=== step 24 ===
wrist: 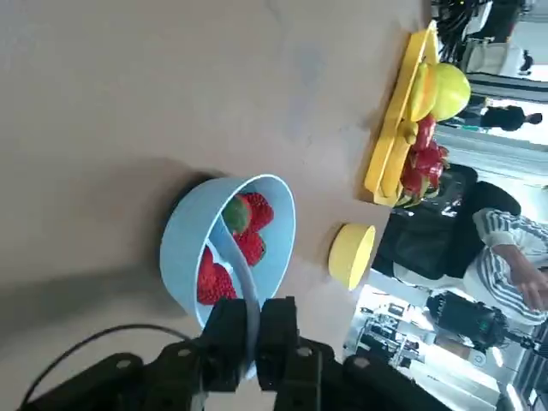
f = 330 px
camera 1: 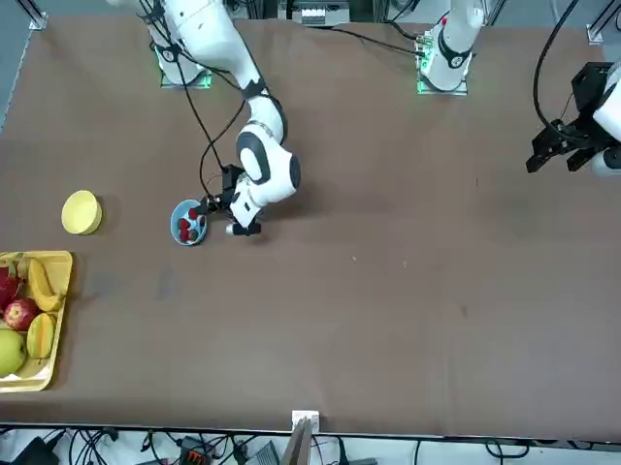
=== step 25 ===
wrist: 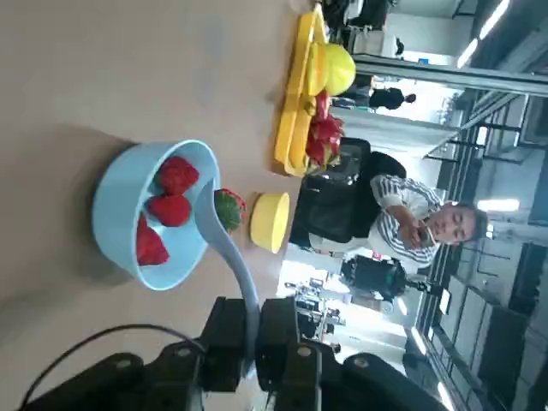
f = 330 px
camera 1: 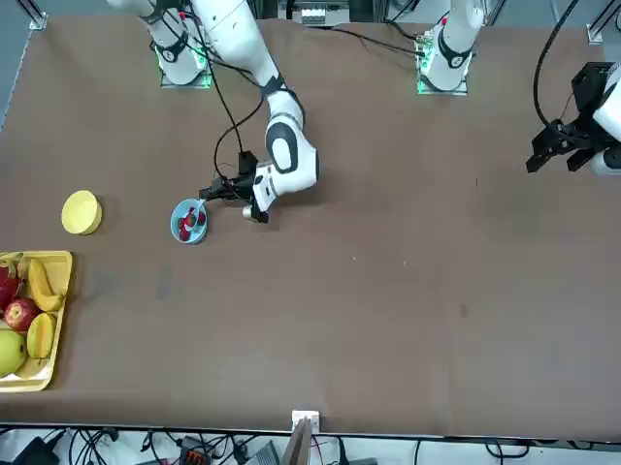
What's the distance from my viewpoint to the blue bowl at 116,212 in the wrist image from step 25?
The camera is separated from the blue bowl at 116,212 in the wrist image from step 25 by 212 millimetres.
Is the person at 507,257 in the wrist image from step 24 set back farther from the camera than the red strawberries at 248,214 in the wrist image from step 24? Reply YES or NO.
YES
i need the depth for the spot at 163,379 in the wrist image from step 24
The range from the camera to the spot at 163,379 in the wrist image from step 24 is 89 millimetres.
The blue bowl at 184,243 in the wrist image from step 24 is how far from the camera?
The blue bowl at 184,243 in the wrist image from step 24 appears at a camera distance of 197 millimetres.
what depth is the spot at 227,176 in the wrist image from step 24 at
The camera is separated from the spot at 227,176 in the wrist image from step 24 by 265 millimetres.
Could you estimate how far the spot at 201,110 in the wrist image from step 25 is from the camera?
Measured from the camera, the spot at 201,110 in the wrist image from step 25 is 350 millimetres away.
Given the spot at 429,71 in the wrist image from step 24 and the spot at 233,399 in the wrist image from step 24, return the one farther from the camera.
Ranking the spot at 429,71 in the wrist image from step 24 and the spot at 233,399 in the wrist image from step 24 by depth, the farther comes out as the spot at 429,71 in the wrist image from step 24.
